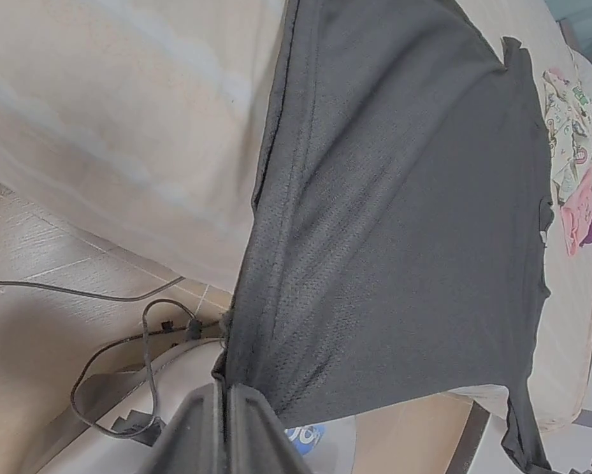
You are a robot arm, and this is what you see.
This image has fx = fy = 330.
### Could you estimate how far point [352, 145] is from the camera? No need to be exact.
8 inches.

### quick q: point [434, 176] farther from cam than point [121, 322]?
No.

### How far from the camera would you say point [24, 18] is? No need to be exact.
4 inches.

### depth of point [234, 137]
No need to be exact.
7 inches.

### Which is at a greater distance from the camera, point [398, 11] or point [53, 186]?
Point [398, 11].

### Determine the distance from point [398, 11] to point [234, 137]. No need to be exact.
9 inches.

